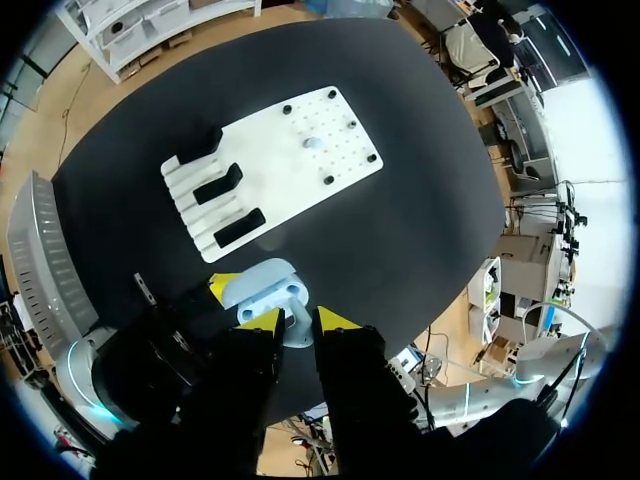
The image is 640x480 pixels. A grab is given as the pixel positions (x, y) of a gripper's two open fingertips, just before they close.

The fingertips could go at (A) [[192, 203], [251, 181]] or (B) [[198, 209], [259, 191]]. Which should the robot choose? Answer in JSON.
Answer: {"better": "A", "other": "slips"}

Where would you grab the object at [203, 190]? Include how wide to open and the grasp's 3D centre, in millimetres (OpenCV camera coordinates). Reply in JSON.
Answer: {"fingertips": [[212, 173], [228, 201]], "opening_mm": 43, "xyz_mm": [-110, -58, 248]}

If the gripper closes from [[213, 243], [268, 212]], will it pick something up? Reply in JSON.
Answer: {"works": true}

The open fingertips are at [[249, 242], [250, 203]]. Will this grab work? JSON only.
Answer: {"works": true}

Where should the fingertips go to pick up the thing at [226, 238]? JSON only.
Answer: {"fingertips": [[232, 213], [248, 242]]}

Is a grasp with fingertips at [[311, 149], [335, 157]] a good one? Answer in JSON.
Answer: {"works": false, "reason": "finger_hits_object"}

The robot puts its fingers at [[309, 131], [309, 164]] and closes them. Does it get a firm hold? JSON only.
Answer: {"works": true}

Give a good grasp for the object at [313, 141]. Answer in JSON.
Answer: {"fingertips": [[297, 139], [321, 154]]}

